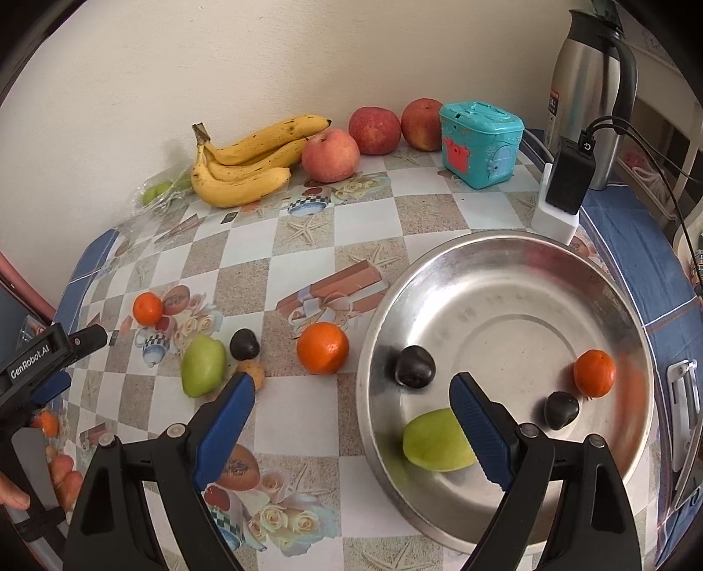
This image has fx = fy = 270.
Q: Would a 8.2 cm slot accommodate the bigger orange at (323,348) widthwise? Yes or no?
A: yes
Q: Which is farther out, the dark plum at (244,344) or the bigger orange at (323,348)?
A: the dark plum
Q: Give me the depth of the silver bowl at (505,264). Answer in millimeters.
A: 194 mm
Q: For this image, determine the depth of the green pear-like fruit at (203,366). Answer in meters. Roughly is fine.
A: 0.18 m
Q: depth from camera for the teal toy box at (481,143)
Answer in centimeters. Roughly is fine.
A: 21 cm
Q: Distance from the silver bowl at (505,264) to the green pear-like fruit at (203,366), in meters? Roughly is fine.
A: 0.25 m
